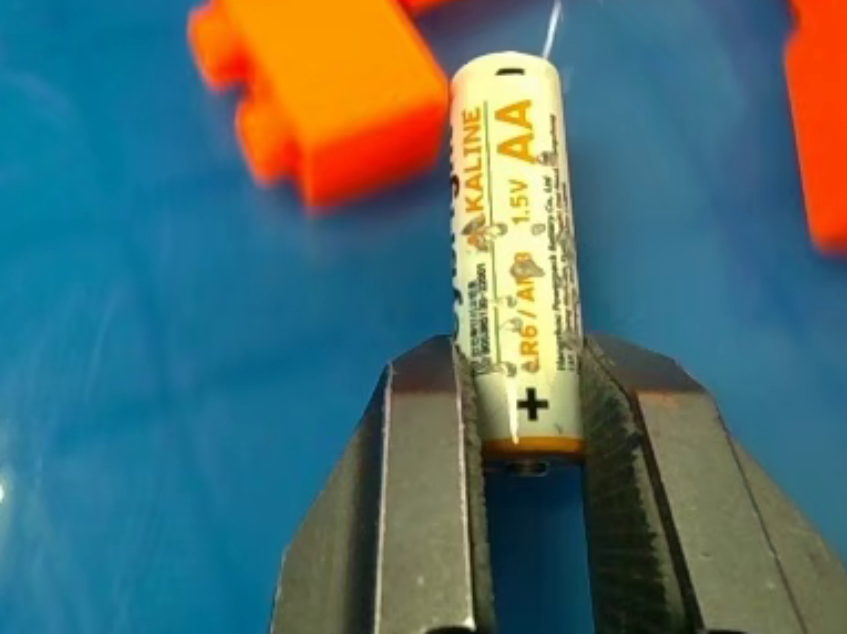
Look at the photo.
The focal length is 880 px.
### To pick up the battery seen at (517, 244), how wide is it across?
The true width of the battery seen at (517, 244) is 1.4 cm.

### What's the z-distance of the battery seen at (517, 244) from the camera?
Looking through the camera, the battery seen at (517, 244) is about 10.1 cm away.

